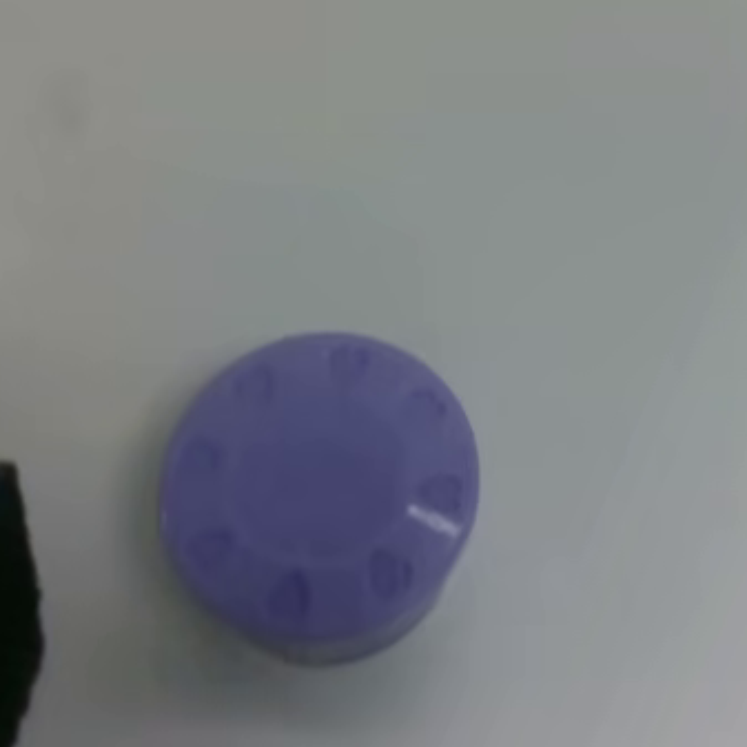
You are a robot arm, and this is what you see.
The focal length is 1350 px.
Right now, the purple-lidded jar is 21.6 cm from the gripper tips.
